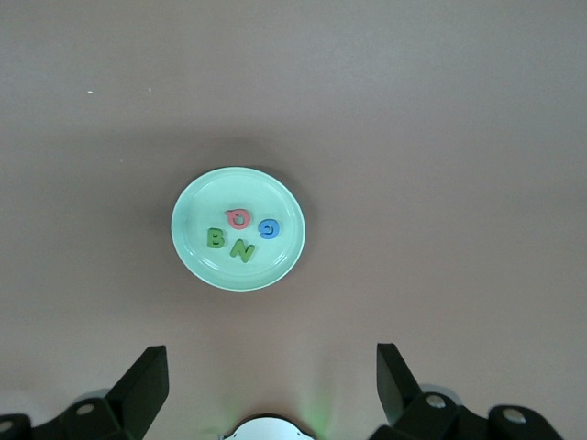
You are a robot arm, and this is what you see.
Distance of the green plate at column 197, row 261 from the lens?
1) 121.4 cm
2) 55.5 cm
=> 2
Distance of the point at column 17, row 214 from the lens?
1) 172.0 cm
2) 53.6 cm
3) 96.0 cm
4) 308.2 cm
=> 2
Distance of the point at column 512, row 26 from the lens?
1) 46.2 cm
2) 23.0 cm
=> 1
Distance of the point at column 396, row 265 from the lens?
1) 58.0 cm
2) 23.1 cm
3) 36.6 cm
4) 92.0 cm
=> 1
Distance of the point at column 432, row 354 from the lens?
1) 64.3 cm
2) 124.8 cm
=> 1
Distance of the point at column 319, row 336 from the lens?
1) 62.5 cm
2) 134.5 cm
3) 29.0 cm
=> 1
